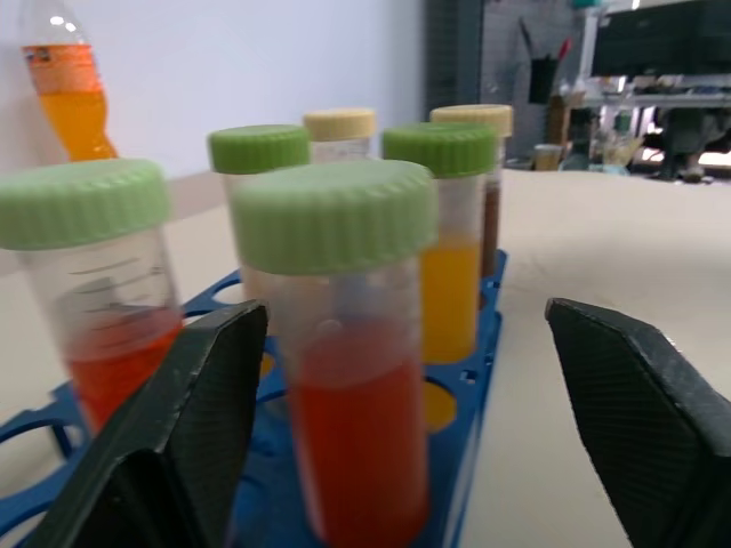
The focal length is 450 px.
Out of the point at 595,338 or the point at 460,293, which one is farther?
the point at 460,293

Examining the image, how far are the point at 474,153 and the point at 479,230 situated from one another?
0.084 feet

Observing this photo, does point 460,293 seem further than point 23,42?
No

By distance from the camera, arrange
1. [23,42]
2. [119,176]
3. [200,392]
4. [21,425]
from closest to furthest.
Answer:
1. [200,392]
2. [119,176]
3. [21,425]
4. [23,42]

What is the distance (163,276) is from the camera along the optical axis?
0.104m

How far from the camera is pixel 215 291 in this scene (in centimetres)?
21.7

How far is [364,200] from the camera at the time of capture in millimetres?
68

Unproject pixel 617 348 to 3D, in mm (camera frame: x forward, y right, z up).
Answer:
(74, 42, -12)

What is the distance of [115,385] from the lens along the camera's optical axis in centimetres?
10.4

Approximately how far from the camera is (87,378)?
0.343ft

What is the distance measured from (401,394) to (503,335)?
0.163m

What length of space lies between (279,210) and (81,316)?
0.059 metres

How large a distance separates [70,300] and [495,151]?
0.372 ft

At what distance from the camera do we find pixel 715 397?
0.200 ft

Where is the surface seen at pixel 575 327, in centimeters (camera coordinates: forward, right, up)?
(8.9, 4.2, -1.0)

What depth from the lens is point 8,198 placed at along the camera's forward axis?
83 millimetres

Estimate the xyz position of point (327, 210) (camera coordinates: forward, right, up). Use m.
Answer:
(0.067, -0.006, 0.010)

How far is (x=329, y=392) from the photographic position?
0.085 m

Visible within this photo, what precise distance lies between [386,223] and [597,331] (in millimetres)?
44

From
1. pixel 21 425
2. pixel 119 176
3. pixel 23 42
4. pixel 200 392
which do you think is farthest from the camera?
pixel 23 42

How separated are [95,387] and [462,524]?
0.114 m

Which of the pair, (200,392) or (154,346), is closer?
(200,392)

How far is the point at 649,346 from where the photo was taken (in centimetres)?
7.1
